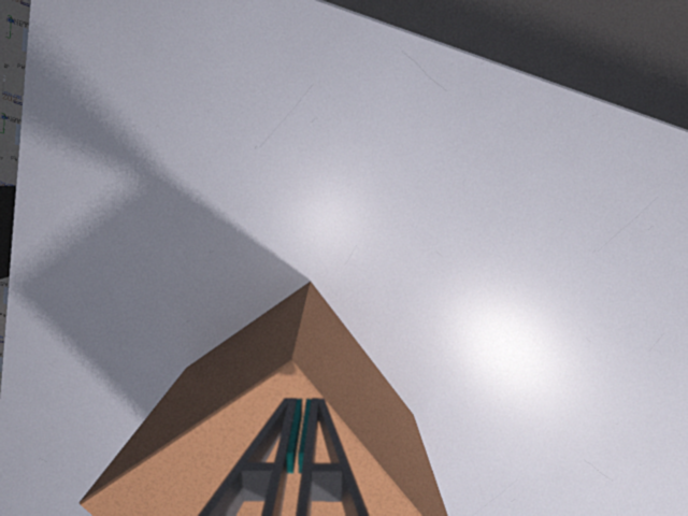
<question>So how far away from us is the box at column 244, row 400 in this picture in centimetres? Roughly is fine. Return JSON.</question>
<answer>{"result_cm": 11}</answer>
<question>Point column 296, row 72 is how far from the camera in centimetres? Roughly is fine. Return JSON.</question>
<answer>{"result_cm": 17}</answer>
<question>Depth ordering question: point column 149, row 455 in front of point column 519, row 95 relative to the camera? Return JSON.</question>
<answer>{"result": true}</answer>
